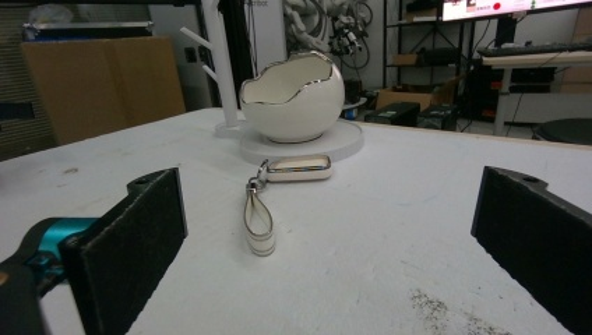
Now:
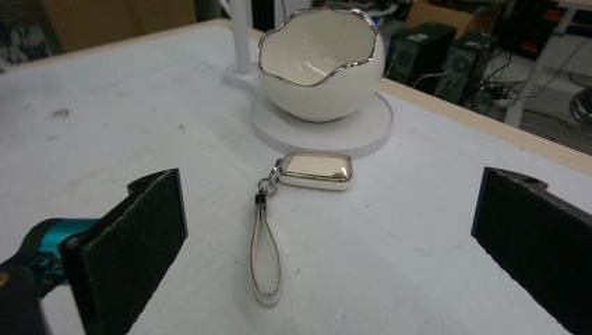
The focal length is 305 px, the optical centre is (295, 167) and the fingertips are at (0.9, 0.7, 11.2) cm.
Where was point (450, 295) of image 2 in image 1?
[431, 226]
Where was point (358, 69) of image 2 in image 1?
[321, 85]
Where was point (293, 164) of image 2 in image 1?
[278, 166]
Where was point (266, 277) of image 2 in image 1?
[260, 224]
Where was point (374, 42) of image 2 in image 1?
[331, 69]
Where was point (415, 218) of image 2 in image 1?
[392, 186]
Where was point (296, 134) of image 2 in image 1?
[280, 151]
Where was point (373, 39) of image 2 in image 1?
[330, 67]
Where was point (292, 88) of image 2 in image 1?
[270, 108]
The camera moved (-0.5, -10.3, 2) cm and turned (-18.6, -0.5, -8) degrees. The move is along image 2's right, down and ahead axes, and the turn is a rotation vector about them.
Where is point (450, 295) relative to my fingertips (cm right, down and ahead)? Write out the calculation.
In image 1: (431, 226)
Lens distortion: small
Corrected for the turn = (431, 226) rotated by (18.6, 0.5, 8) degrees = (429, 145)
Disparity in y = 145 - 295 = -150 px
Pixels from centre = 145 - 167 = -22 px
Depth = (focal length · move down - pixels from centre · move ahead) / disparity = (305 · (-10.3) - (-22) · 2) / (-150) = (-3141.5 - (-44)) / (-150) = -3097.5 / (-150) = 20.6 cm
Right of the camera = (x - centre x) · depth / focal length = (450 - 295) · 20.6 / 305 = 10.5 cm
Down from the camera = (y - centre y) · depth / focal length = (295 - 167) · 20.6 / 305 = 8.6 cm
Offset = (right, down, depth) - fingertips = (10.5, 8.6, 20.6) - (0.9, 0.7, 11.2) = (9.6, 7.9, 9.4) cm
Is that point where the fingertips would close? no
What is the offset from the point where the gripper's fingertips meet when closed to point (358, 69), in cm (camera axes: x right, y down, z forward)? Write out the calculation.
In image 1: (321, 85)
Lens distortion: small
Corrected for the turn = (321, 85) rotated by (18.6, 0.5, 8) degrees = (349, -30)
Disparity in y = -30 - 69 = -99 px
Pixels from centre = -30 - 167 = -197 px
Depth = (focal length · move down - pixels from centre · move ahead) / disparity = (305 · (-10.3) - (-197) · 2) / (-99) = (-3141.5 - (-394)) / (-99) = -2747.5 / (-99) = 27.8 cm
Right of the camera = (x - centre x) · depth / focal length = (358 - 295) · 27.8 / 305 = 5.7 cm
Down from the camera = (y - centre y) · depth / focal length = (69 - 167) · 27.8 / 305 = -8.9 cm
Offset = (right, down, depth) - fingertips = (5.7, -8.9, 27.8) - (0.9, 0.7, 11.2) = (4.8, -9.6, 16.6) cm
Is that point where the fingertips would close? no
